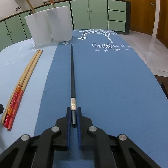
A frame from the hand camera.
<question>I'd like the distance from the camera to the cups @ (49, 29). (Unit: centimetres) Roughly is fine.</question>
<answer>28</answer>
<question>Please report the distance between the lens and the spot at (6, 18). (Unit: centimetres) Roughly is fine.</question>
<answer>96</answer>
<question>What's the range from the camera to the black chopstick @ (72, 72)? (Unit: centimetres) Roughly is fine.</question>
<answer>18</answer>
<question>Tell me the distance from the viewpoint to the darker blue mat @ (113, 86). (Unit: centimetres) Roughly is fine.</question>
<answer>16</answer>
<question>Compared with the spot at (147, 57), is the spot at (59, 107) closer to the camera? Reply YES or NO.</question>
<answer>YES.</answer>
